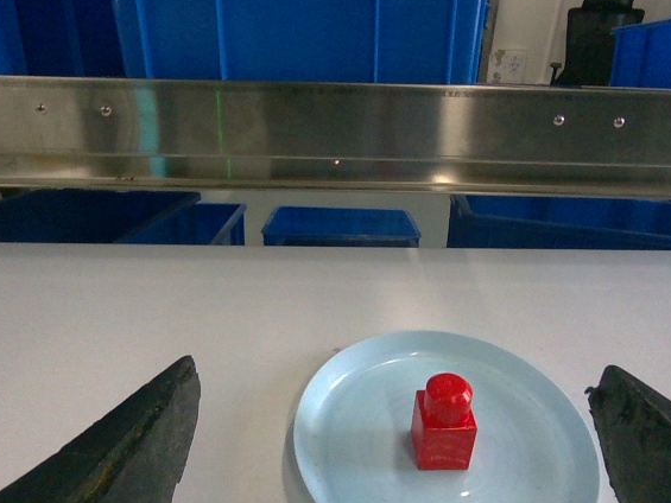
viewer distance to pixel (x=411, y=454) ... 29.6cm
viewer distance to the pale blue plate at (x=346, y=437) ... 30.9cm
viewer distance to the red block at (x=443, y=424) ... 27.3cm
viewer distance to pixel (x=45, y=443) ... 31.1cm
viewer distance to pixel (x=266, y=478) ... 28.5cm
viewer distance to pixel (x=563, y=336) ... 41.4cm
